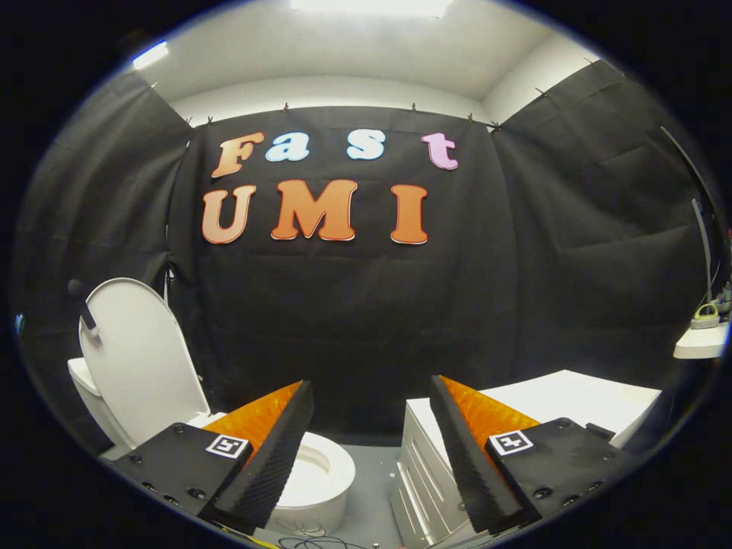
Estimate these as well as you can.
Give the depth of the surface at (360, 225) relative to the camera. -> The camera is 1130 mm from the surface at (360, 225).
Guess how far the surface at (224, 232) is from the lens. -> Close to 1137 mm.
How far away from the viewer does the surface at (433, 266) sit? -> It's roughly 1124 mm from the lens.
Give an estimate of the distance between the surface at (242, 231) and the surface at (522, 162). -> The distance is about 1525 mm.
